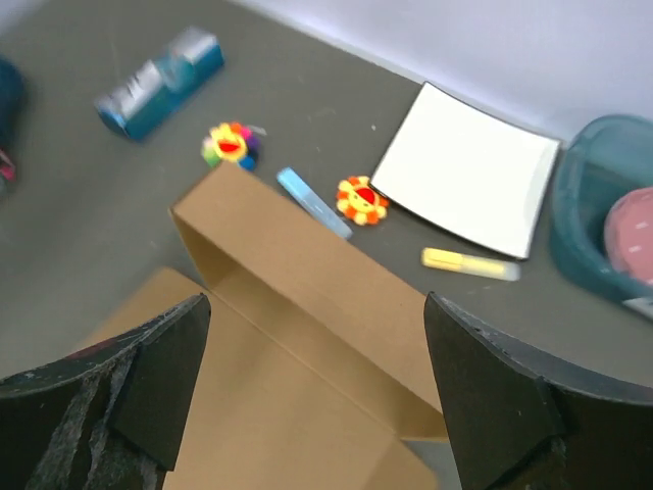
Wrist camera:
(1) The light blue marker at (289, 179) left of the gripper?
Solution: Yes.
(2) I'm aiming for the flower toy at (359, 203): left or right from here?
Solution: right
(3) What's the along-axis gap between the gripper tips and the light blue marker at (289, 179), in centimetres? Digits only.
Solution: 30.9
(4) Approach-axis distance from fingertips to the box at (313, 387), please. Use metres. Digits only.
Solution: 0.077
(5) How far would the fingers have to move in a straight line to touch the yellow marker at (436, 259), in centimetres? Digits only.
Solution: 35.4
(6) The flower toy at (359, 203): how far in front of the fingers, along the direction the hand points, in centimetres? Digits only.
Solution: 27.9
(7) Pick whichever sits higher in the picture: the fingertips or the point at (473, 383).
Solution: The fingertips.
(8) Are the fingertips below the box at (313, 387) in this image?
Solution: No.
